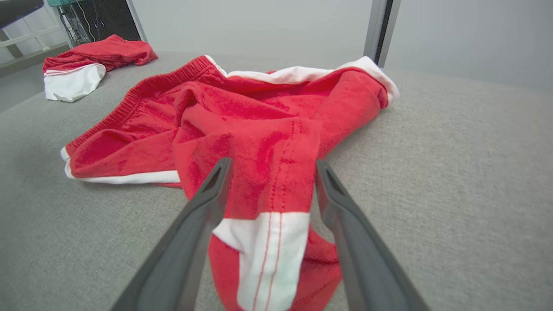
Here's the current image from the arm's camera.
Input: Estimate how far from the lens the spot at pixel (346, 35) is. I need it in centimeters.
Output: 59.8 centimeters
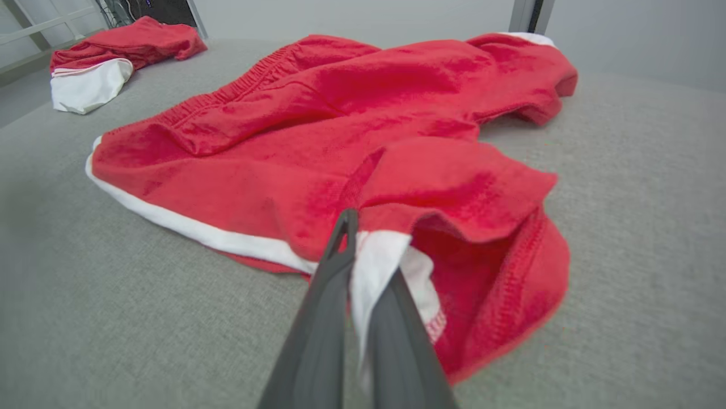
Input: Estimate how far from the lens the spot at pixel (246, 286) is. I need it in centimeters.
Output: 13.9 centimeters
